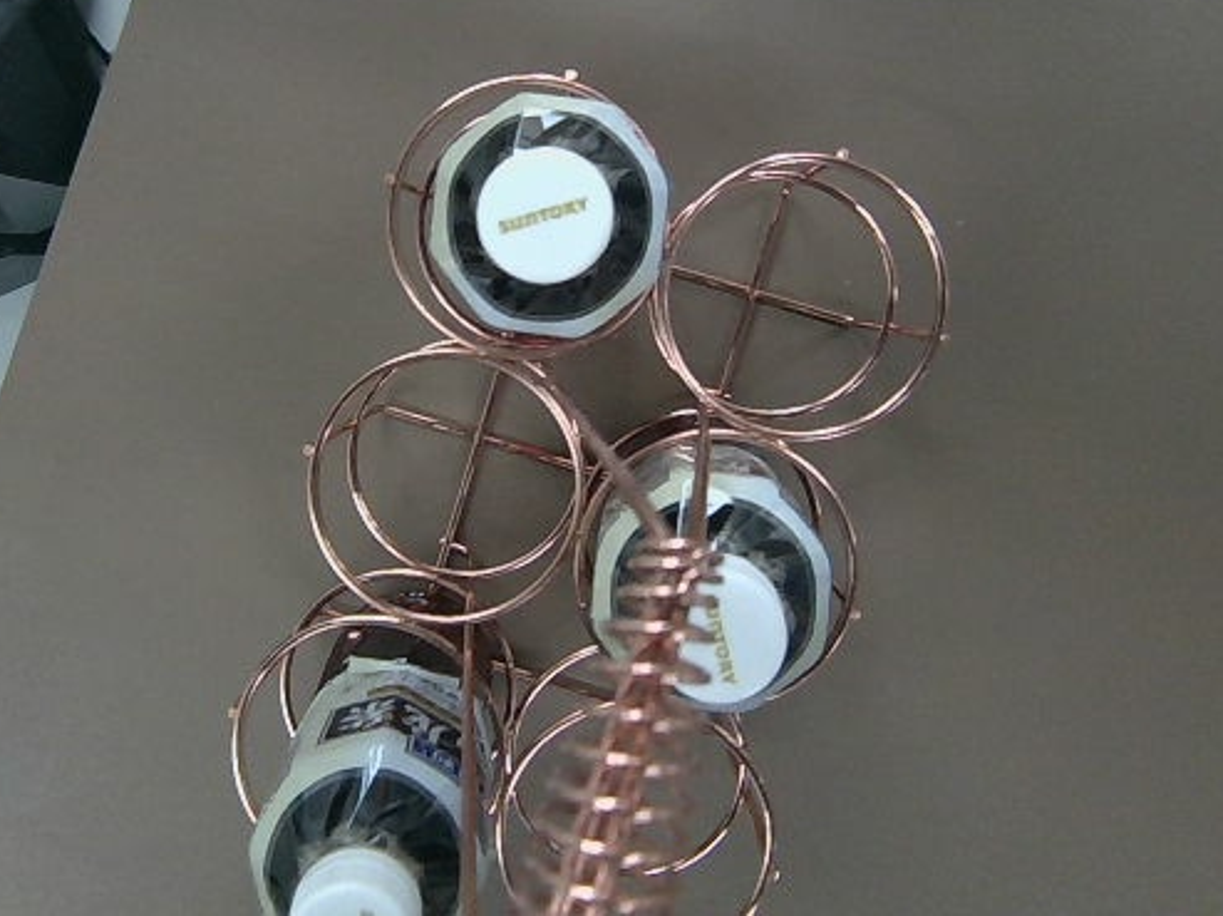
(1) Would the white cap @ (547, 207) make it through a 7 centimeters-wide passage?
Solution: yes
